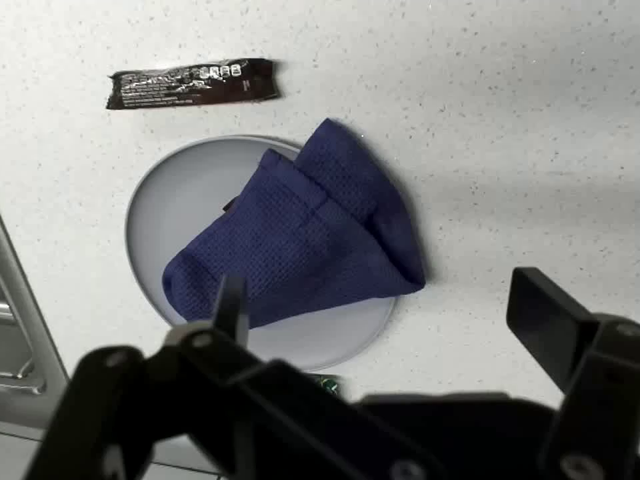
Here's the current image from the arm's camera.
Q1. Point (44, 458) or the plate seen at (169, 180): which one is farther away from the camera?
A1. the plate seen at (169, 180)

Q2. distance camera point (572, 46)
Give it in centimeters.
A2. 33.1 cm

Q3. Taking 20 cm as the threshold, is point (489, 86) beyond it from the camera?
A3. yes

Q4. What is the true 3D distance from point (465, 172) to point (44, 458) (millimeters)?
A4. 360 mm

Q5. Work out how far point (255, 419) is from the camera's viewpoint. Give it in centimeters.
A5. 8.9 cm

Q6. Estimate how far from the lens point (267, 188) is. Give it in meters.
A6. 0.397 m

